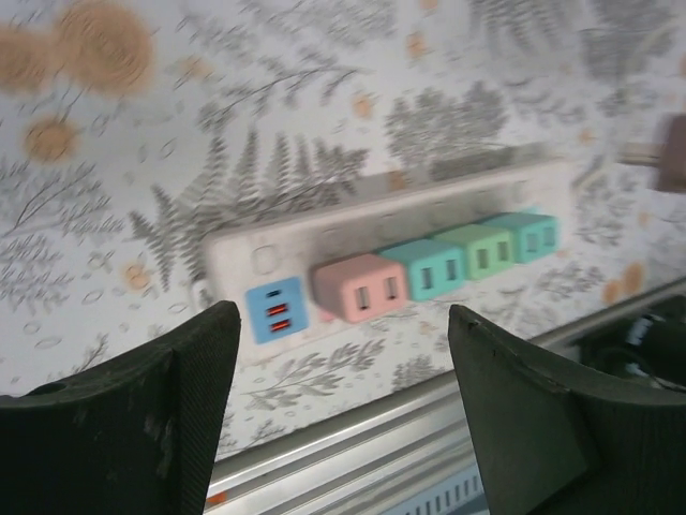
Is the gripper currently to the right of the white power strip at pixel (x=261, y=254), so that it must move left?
Yes.

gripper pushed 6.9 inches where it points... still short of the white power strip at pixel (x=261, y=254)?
No.

